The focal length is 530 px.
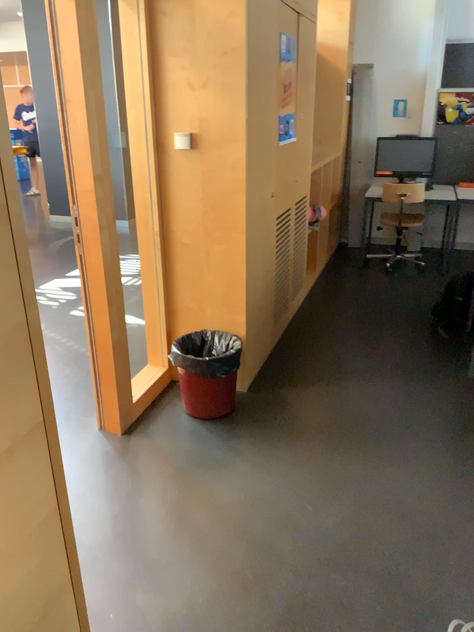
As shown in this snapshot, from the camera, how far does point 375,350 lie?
11.5ft

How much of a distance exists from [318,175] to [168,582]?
3862 mm

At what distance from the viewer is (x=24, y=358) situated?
3.86 ft

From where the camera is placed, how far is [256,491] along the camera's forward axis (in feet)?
7.34

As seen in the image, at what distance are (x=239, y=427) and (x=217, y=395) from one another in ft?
0.65

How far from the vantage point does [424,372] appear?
322cm

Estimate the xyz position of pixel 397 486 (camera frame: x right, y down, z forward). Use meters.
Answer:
(0.69, 0.76, 2.26)

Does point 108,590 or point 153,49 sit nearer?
point 108,590

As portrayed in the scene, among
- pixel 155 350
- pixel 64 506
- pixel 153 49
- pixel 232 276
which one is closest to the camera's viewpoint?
pixel 64 506

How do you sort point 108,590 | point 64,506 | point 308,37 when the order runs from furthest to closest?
point 308,37
point 108,590
point 64,506

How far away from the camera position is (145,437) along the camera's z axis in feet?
8.57

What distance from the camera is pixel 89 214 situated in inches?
88.9

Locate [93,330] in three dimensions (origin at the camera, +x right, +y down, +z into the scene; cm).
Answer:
(-67, 10, 249)

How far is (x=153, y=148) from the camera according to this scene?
2.68 metres

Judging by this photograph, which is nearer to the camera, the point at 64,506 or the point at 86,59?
the point at 64,506

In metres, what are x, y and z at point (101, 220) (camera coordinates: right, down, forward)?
(-0.59, -0.39, 2.29)

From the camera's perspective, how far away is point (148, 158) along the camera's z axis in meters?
2.68

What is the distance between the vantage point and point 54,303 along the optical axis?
4266 mm

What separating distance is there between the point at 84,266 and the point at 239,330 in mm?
942

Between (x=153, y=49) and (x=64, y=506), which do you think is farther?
(x=153, y=49)

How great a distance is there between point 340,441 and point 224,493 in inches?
26.2

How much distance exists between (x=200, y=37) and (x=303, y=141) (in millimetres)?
1349

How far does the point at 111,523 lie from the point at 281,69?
2597 millimetres
